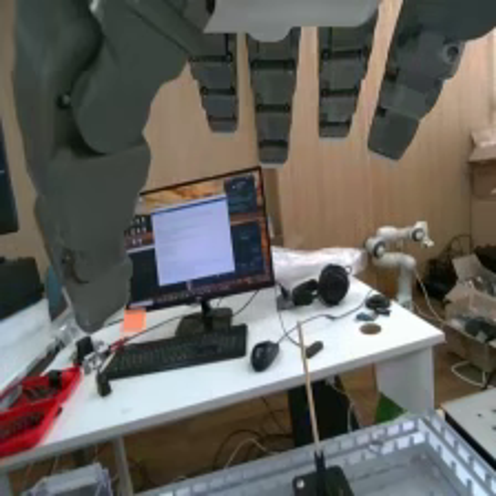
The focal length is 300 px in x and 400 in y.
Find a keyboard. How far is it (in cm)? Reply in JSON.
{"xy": [180, 353], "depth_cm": 90.9}
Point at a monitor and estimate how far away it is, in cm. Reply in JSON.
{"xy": [202, 242], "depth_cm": 105.4}
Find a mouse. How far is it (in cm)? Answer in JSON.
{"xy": [264, 353], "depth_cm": 79.2}
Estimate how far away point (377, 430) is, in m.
0.456
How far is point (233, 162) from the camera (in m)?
2.598
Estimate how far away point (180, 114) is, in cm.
250.4
